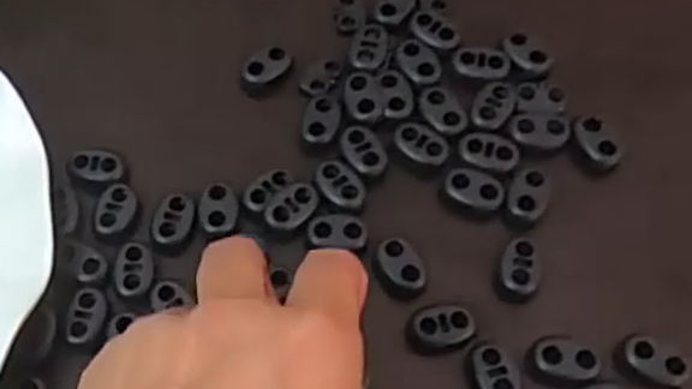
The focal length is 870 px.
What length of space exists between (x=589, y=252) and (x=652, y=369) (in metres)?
0.04

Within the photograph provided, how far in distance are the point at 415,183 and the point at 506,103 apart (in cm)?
4.3

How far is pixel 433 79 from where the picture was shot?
0.33m

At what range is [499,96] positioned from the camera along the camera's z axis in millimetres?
325

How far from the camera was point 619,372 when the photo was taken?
286 millimetres

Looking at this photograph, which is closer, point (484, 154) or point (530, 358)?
point (530, 358)

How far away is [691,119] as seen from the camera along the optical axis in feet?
1.08

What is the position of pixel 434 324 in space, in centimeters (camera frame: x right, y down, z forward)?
(2.8, 4.2, 28.4)

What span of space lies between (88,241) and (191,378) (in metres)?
0.13

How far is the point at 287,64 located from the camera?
32.9cm

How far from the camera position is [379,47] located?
332mm

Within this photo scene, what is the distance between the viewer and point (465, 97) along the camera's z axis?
32.4 cm

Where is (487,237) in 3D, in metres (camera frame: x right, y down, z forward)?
(0.048, 0.015, 0.311)

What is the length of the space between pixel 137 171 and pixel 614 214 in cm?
17.1

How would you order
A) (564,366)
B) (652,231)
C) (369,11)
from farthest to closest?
1. (369,11)
2. (652,231)
3. (564,366)

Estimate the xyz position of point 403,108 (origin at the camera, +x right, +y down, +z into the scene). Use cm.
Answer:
(2.0, -3.1, 32.1)

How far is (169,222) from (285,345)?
0.380ft

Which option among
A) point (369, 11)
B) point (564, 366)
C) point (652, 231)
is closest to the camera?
point (564, 366)

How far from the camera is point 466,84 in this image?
32.7cm

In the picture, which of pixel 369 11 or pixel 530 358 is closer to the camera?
pixel 530 358

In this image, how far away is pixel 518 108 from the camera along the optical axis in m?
0.33

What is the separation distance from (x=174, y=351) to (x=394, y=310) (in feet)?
0.39
